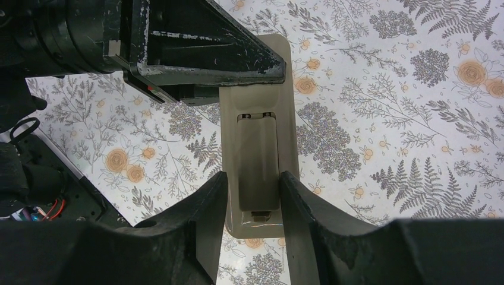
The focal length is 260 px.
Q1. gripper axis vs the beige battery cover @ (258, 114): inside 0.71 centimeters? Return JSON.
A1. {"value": false}

